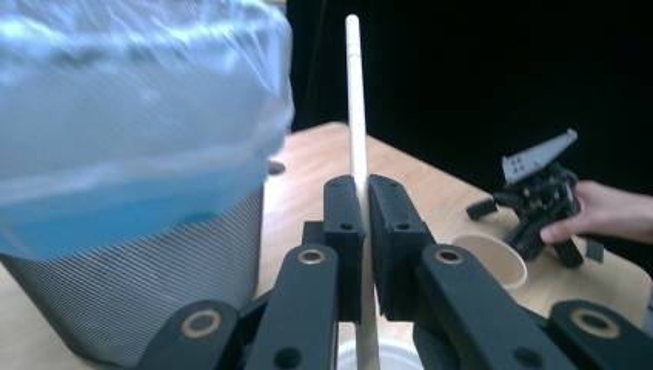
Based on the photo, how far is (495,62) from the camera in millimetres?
1147

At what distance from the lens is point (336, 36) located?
1530 mm

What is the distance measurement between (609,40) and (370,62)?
3.017 ft

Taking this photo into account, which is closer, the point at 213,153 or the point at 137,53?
the point at 137,53

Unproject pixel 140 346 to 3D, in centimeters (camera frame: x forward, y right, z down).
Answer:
(26.4, -14.8, 12.8)

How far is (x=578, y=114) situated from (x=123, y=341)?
1227mm

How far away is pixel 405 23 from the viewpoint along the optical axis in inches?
54.30

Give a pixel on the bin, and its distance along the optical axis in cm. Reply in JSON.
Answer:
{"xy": [131, 191], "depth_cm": 14.9}

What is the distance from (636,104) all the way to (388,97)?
89.5 centimetres

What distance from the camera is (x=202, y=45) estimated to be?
0.150 metres

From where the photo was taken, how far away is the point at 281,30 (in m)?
0.201

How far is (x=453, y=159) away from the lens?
54.67 inches

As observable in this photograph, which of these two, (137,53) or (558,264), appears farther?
(558,264)

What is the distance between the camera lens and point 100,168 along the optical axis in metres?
0.140

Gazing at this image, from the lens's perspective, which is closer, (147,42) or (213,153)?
(147,42)

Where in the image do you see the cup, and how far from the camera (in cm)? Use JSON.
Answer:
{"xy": [493, 258], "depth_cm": 34.4}

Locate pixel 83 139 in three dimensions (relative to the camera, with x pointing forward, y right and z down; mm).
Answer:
(134, -98, -18)

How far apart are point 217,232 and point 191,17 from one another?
0.659ft

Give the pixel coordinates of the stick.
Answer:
(354, 116)

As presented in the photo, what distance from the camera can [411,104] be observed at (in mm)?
1479
